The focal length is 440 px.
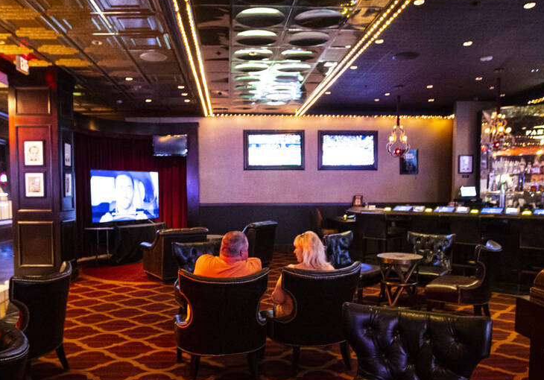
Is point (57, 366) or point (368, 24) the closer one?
point (57, 366)

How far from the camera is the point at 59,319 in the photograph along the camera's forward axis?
333 centimetres

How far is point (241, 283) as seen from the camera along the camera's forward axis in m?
3.10

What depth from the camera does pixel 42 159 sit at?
7069 millimetres

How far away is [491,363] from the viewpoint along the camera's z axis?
3964 millimetres

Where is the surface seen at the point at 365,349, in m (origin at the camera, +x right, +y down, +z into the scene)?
(0.46, 0.80, 2.22)

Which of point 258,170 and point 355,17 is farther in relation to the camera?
point 258,170

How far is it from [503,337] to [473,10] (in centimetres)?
361

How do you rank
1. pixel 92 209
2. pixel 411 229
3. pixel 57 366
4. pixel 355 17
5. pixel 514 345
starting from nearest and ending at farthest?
pixel 57 366 → pixel 514 345 → pixel 355 17 → pixel 411 229 → pixel 92 209

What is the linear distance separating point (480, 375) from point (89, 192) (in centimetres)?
845

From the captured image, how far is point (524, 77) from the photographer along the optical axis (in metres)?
8.77

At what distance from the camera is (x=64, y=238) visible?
287 inches

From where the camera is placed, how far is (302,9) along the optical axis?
205 inches

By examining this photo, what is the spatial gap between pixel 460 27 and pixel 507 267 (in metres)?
3.54

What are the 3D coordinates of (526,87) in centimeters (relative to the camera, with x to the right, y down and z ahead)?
(512, -205, 972)

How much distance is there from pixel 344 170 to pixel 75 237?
270 inches

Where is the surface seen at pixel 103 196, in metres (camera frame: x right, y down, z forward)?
(-3.79, 0.15, 9.52)

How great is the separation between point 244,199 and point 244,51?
5.45 metres

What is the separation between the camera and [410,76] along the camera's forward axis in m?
8.42

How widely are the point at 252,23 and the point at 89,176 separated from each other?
6005 millimetres

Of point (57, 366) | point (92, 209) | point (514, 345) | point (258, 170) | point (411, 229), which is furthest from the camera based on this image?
point (258, 170)

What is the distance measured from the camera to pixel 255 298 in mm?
3216

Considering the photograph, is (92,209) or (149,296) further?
(92,209)
